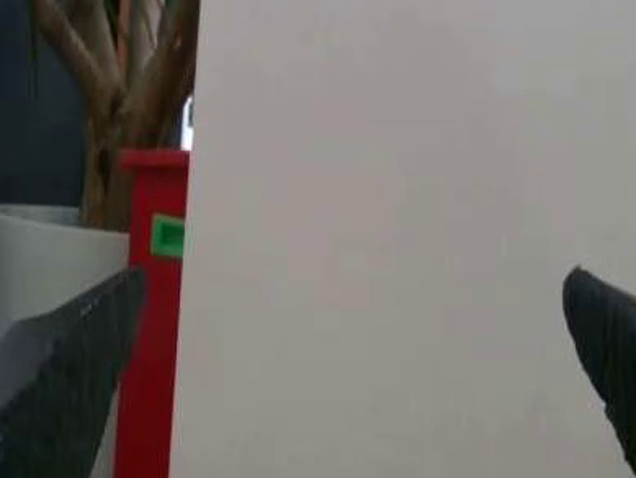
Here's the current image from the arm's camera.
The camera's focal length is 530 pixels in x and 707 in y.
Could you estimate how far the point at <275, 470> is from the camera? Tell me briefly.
19.8 in or so.
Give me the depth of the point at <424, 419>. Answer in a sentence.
It's 18.2 in away.
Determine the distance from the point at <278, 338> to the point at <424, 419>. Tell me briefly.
approx 5.8 in
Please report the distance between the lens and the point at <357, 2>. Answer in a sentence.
That's 19.1 in.
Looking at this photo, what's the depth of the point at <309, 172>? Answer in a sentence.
The point at <309, 172> sits about 19.6 in away.
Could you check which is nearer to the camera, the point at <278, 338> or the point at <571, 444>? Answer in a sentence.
The point at <571, 444> is the nearer one.
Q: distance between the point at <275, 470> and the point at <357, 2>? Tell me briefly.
Estimated: 13.3 in.
